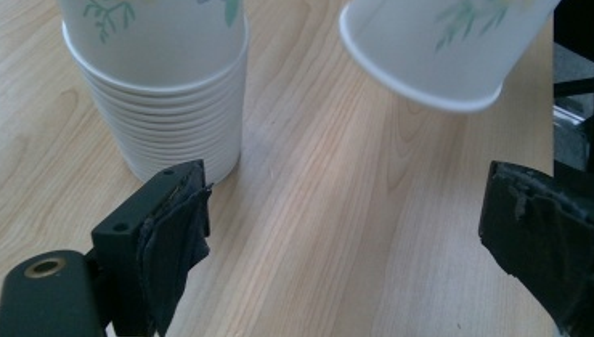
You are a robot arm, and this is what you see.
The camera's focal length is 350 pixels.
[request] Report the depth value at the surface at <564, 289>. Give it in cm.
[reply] about 7.0 cm
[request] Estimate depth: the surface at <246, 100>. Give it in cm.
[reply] about 25.7 cm
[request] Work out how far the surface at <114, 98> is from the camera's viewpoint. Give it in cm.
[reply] about 14.1 cm
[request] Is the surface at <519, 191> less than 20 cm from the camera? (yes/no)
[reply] yes
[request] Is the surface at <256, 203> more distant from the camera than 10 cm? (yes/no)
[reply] yes
